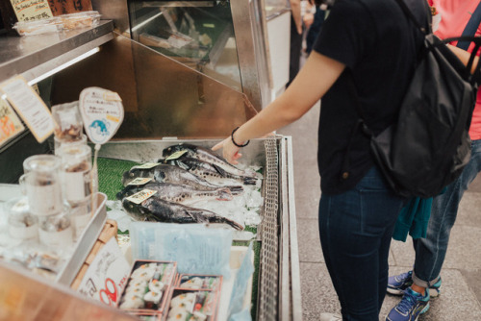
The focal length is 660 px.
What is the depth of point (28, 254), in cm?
135.6
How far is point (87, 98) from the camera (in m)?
1.423
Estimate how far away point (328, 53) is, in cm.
137.5
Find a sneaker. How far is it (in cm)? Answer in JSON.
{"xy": [407, 283], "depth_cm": 250.6}
